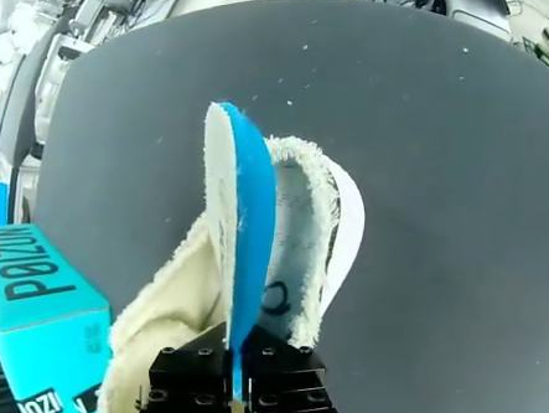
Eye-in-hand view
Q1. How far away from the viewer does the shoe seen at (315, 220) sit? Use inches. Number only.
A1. 4.3

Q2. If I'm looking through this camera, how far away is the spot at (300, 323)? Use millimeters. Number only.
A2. 107

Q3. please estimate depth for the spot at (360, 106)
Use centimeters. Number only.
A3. 16.1

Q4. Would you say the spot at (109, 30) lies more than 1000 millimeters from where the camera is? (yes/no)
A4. Yes

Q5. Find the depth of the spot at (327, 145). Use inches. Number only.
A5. 6.7

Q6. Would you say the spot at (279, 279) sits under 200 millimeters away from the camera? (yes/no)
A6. Yes

